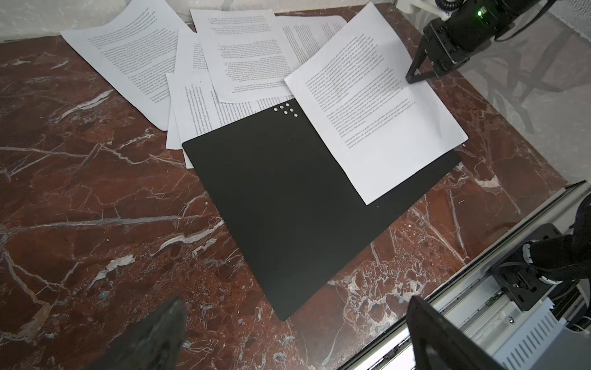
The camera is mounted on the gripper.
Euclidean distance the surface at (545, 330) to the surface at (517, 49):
0.60 m
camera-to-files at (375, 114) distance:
0.43 m
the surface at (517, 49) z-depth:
0.56 m
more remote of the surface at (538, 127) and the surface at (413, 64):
the surface at (538, 127)
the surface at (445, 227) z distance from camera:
0.41 m
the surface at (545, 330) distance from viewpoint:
0.36 m
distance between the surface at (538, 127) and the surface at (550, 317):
0.45 m
